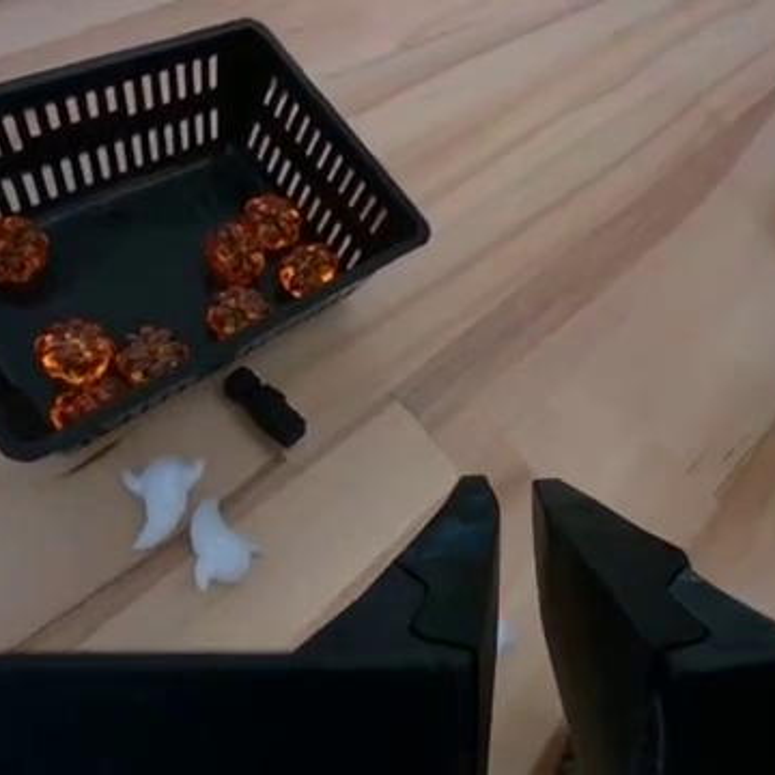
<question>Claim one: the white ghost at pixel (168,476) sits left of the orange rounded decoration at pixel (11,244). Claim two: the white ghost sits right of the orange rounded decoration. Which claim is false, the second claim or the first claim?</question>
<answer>The first claim.</answer>
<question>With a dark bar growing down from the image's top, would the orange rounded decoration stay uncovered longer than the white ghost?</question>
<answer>No.</answer>
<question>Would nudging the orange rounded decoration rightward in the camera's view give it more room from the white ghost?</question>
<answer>No.</answer>
